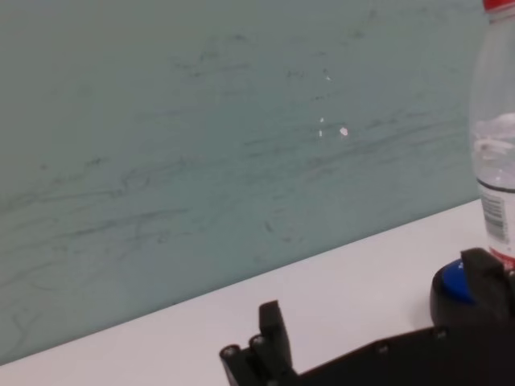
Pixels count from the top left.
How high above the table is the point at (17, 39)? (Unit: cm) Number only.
27.9
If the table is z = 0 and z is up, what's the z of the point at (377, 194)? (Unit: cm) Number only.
4.4
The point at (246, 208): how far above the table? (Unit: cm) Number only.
7.5
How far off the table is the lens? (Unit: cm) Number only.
21.2
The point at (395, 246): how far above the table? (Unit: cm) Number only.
0.0
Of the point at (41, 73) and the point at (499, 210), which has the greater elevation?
point at (41, 73)
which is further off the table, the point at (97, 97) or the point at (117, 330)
point at (97, 97)
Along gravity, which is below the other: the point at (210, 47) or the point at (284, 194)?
point at (284, 194)
